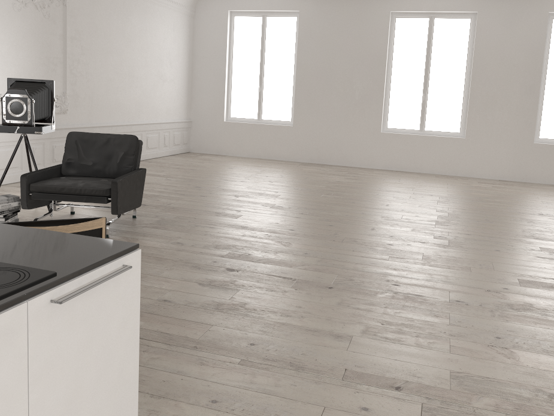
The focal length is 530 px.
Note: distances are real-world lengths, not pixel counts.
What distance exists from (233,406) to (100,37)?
8.37m

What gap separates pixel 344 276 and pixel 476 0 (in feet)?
27.9

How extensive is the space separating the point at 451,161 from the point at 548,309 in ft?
25.3

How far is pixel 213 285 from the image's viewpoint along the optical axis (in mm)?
4171

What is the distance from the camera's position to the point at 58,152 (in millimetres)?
8701

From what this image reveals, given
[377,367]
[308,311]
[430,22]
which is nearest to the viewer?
[377,367]

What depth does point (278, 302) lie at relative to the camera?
3.89 meters

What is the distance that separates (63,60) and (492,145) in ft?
27.8

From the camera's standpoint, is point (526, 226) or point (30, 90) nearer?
point (30, 90)

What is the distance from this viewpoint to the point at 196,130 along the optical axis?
13.0 metres

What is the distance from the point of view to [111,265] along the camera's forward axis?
1870 mm

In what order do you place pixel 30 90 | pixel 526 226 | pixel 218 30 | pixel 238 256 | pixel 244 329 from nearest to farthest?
pixel 244 329, pixel 238 256, pixel 30 90, pixel 526 226, pixel 218 30

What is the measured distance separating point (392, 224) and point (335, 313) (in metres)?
3.00

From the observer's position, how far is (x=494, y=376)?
9.83ft

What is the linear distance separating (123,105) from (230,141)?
3.20 metres

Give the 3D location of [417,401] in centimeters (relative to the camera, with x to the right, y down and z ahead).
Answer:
(70, 96, 272)

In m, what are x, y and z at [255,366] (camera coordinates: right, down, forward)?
(-0.12, 0.86, 2.98)

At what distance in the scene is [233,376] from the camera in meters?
2.86

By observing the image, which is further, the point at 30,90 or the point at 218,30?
the point at 218,30

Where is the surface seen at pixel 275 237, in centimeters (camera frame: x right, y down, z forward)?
(-1, 30, 566)

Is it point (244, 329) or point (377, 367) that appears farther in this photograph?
point (244, 329)

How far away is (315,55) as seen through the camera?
1180 centimetres

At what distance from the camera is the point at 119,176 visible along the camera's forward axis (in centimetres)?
583
